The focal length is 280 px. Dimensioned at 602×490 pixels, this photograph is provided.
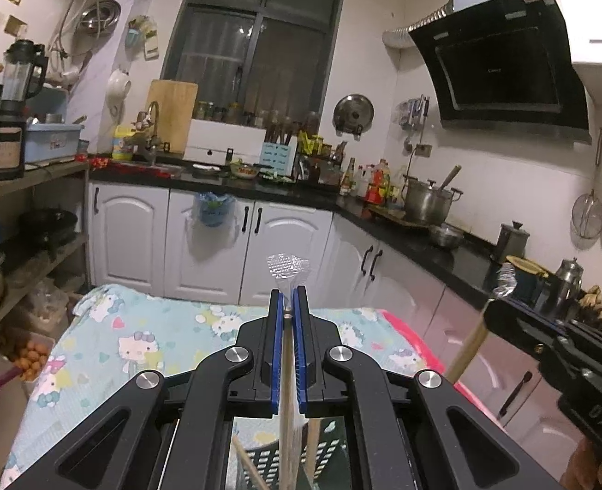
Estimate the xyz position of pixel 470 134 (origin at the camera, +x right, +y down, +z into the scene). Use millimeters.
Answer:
(911, -570, 1231)

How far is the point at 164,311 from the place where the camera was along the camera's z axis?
55.2 cm

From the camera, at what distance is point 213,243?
1343 mm

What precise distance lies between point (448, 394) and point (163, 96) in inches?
74.85

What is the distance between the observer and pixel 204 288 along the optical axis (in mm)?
1426

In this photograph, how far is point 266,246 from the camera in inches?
55.86

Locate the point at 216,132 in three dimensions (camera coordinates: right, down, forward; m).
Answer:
(-0.537, -0.715, 1.662)

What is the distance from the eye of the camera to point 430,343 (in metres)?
0.742

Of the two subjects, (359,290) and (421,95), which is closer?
(359,290)

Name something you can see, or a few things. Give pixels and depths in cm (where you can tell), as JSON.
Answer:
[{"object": "clear plastic sleeve", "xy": [286, 266]}, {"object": "perforated utensil basket", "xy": [261, 465], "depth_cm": 22.2}, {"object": "wooden utensil handle", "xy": [285, 382]}, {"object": "black counter", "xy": [432, 252], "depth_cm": 85.2}, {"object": "pale blue cartoon-cat cloth", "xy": [136, 345], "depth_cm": 43.1}]

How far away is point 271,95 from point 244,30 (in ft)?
1.872

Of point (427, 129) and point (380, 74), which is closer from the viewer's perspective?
point (427, 129)

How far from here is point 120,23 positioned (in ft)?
3.238

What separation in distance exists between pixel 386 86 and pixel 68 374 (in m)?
2.291

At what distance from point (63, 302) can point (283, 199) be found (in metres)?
1.114

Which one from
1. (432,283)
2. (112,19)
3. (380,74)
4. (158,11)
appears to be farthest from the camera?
(380,74)

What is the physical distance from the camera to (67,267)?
1.080 m

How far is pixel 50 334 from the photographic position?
0.714 m
